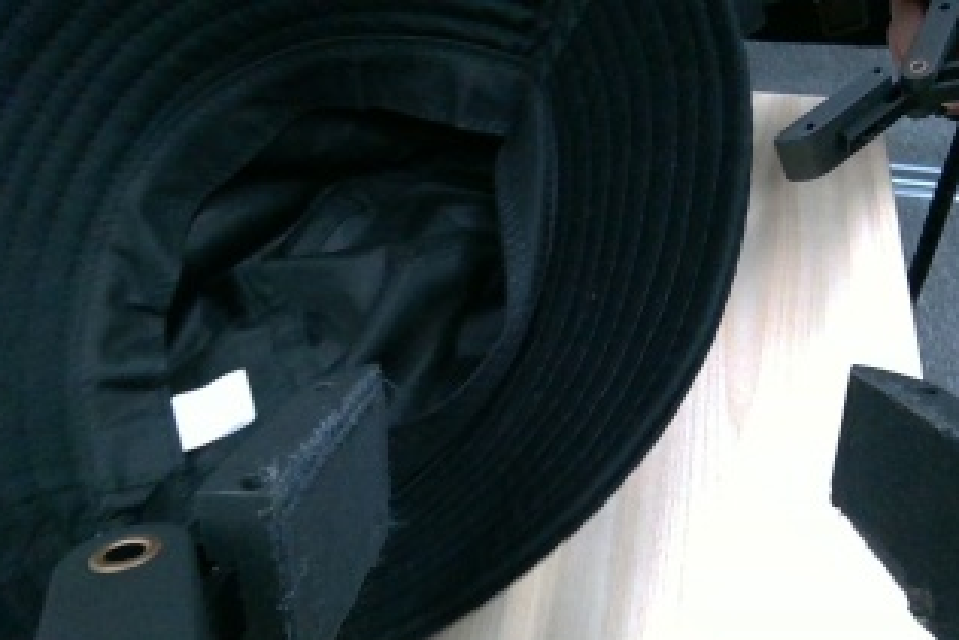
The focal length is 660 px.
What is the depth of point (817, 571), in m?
0.21
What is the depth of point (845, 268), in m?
0.28
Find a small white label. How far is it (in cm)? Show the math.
Position in the image: (213, 410)
Opposite edges: (176, 426), (251, 394)
Apparent size = √((251 - 176)² + (426 - 394)²) = 82 px
True size ≈ 3.0 cm
Distance = focal length × true size / apparent size = 660 × 3.0 / 82 = 24.1 cm
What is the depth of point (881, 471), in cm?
8.9
